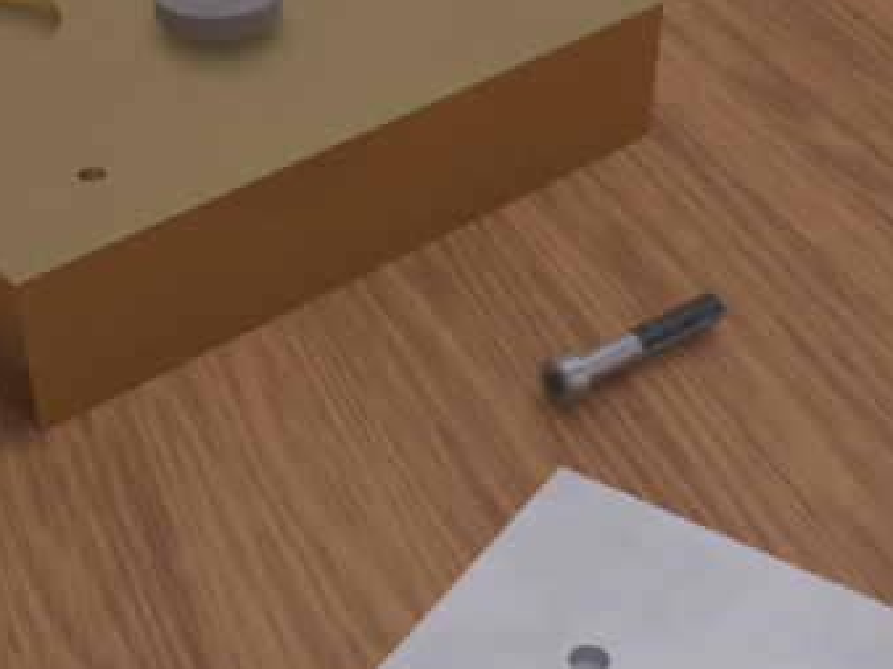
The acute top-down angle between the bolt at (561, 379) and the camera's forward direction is 51 degrees.
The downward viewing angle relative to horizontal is 37 degrees.
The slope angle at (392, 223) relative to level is 90 degrees.
